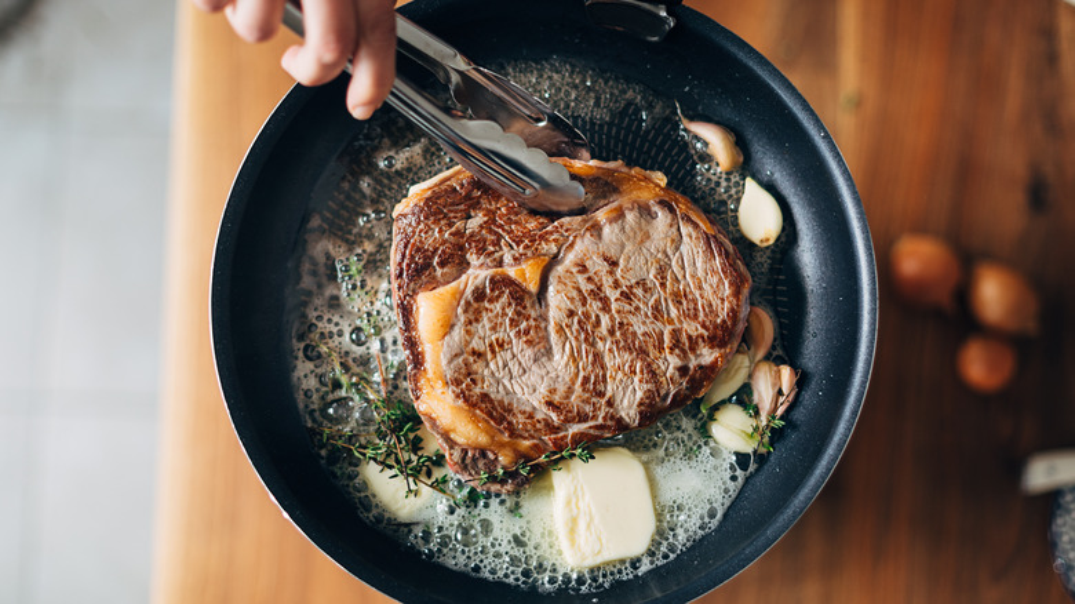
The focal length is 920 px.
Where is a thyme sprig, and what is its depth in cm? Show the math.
Pixel: (408, 440)
Edge pixels: (328, 382), (587, 459)
Size in the image = sqrt((587 - 328)^2 + (459 - 382)^2) = 270 px
True size: about 12.0 cm
Distance = focal length * true size / size in the image = 920 * 12.0 / 270 = 40.9 cm
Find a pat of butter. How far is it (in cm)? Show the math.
Pixel: (602, 508)
Edge pixels: (593, 566), (611, 448)
Size in the image = sqrt((611 - 593)^2 + (566 - 448)^2) = 119 px
True size: about 5.3 cm
Distance = focal length * true size / size in the image = 920 * 5.3 / 119 = 41.0 cm
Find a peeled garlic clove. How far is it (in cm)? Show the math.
Pixel: (760, 214)
Edge pixels: (749, 177), (768, 244)
Size in the image = sqrt((768 - 749)^2 + (244 - 177)^2) = 70 px
True size: about 3.3 cm
Distance = focal length * true size / size in the image = 920 * 3.3 / 70 = 43.4 cm
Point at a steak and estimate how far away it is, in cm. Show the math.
Pixel: (557, 312)
Edge pixels: (403, 345), (747, 276)
Size in the image = sqrt((747 - 403)^2 + (345 - 276)^2) = 351 px
True size: about 15.0 cm
Distance = focal length * true size / size in the image = 920 * 15.0 / 351 = 39.3 cm
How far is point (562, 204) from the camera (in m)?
0.40
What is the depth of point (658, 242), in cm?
39.8
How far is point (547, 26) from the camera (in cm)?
42.9
